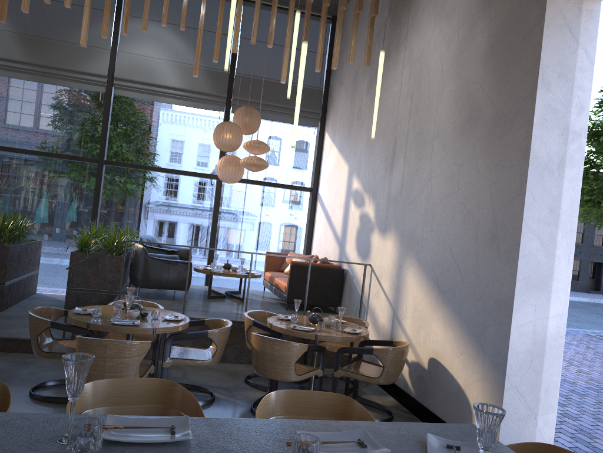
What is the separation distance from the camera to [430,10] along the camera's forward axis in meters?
6.04

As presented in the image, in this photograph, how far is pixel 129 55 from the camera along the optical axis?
9.17 m

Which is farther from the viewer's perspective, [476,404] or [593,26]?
[593,26]

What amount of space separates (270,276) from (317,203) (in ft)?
5.94

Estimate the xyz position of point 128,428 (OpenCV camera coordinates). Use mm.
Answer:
(-492, 573, 1483)

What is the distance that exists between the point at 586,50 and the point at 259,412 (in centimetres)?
383

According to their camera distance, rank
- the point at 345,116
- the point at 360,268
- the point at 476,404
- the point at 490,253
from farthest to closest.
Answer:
the point at 345,116 > the point at 360,268 > the point at 490,253 > the point at 476,404

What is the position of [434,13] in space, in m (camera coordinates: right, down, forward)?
(1.51, -2.42, 5.93)

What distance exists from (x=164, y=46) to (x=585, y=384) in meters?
8.80

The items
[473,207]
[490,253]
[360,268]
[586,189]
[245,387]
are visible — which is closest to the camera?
[490,253]

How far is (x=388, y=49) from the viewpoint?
722 cm

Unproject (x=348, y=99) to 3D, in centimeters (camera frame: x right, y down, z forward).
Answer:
(79, -213, 876)

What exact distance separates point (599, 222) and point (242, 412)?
1277cm

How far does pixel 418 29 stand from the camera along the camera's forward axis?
20.7 ft

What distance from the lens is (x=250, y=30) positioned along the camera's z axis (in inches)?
381

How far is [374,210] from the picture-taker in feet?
23.1

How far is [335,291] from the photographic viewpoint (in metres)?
7.82

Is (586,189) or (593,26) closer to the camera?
(593,26)

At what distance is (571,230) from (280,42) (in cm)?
713

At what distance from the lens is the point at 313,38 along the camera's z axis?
9.96 metres

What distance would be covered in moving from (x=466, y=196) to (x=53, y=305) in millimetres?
6334

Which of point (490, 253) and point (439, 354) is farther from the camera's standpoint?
point (439, 354)

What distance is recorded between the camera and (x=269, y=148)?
345 inches
